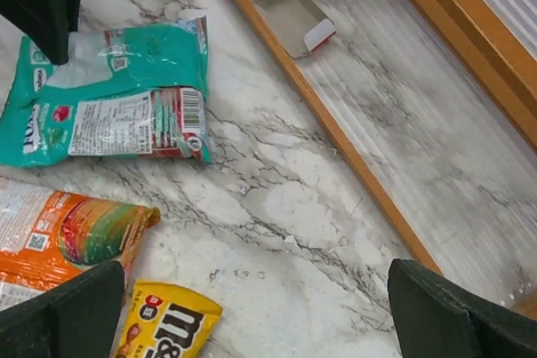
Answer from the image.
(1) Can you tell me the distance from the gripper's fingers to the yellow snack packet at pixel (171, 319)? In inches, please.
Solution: 7.0 inches
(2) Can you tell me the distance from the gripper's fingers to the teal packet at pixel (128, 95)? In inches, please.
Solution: 9.9 inches
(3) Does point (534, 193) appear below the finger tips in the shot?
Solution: no
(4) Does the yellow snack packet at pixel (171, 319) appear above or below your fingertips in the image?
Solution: below
